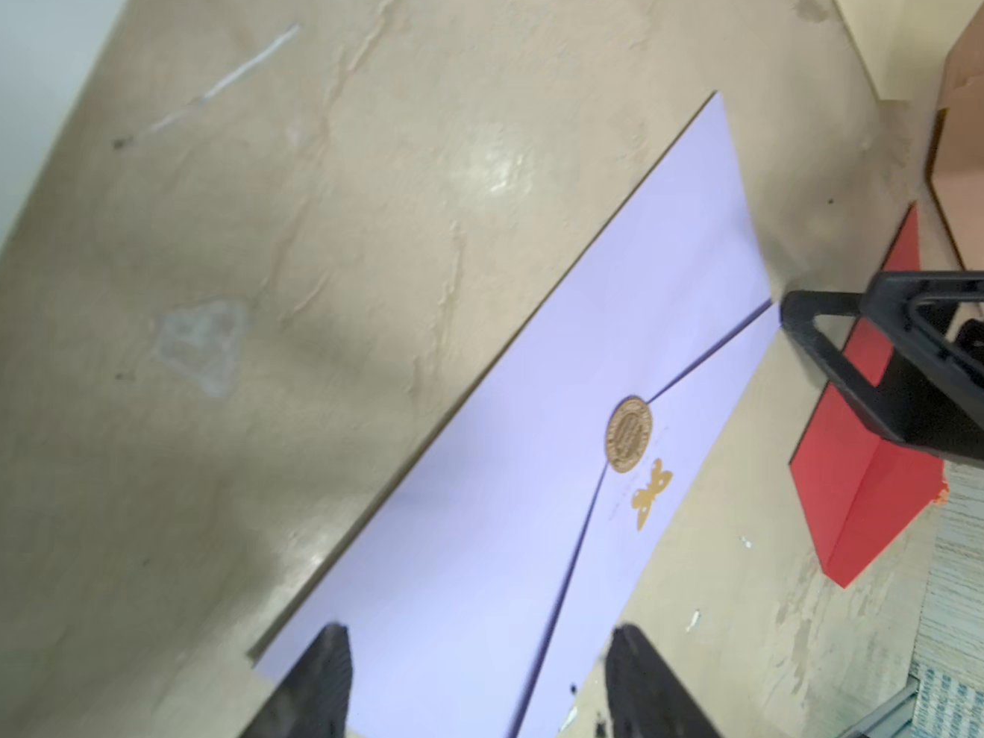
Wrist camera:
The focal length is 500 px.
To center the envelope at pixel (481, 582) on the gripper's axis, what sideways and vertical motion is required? The gripper should go 0.001 meters to the left and 0.028 meters down.
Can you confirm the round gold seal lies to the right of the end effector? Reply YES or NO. YES.
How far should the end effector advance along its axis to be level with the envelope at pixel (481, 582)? 0.039 meters more.
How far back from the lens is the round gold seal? Depth: 0.177 meters.
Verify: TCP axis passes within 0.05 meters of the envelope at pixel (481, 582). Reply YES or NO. YES.
